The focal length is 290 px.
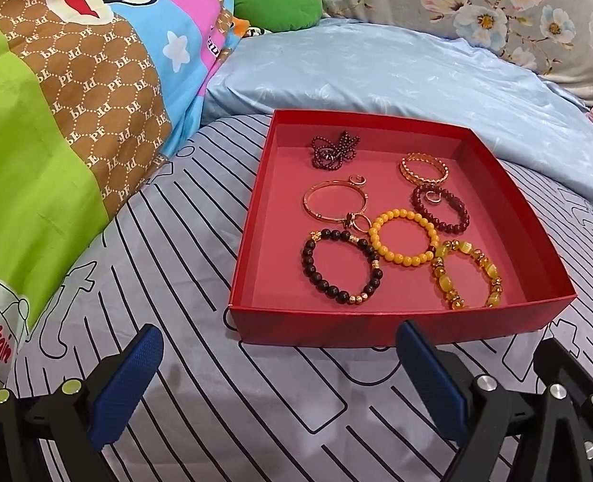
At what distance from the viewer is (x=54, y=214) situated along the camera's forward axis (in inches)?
7.73

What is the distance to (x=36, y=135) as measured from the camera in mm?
177

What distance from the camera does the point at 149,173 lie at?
308mm

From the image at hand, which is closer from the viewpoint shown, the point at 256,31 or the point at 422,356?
the point at 422,356

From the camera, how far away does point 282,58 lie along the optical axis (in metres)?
0.485

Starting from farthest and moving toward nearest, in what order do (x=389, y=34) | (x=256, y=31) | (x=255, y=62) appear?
(x=389, y=34)
(x=256, y=31)
(x=255, y=62)

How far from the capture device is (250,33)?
2.237 ft

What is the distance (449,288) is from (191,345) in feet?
0.615

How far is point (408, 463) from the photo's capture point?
12.5cm

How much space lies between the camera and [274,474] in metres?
0.124

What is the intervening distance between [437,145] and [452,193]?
7.1cm

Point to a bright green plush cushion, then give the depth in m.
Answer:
[277, 1], 0.690 m

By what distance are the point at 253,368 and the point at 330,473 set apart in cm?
8.1

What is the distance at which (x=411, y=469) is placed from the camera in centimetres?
12.2

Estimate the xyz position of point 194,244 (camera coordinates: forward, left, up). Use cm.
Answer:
(23.2, 8.4, -0.3)

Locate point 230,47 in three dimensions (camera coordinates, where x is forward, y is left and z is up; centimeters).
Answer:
(53.0, 13.8, 42.6)

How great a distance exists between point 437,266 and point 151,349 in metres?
0.204

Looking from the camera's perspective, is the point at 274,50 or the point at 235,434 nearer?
the point at 235,434
